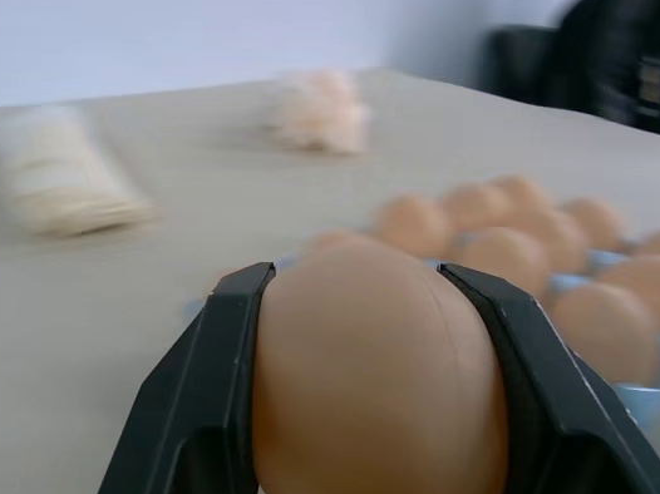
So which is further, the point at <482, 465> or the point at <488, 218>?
point at <488, 218>
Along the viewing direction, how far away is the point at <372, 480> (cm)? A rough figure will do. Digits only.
6
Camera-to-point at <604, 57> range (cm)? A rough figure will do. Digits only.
94
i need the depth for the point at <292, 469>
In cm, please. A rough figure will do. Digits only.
7
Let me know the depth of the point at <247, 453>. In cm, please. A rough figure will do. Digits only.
6
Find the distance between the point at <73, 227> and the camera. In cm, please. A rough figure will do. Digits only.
30
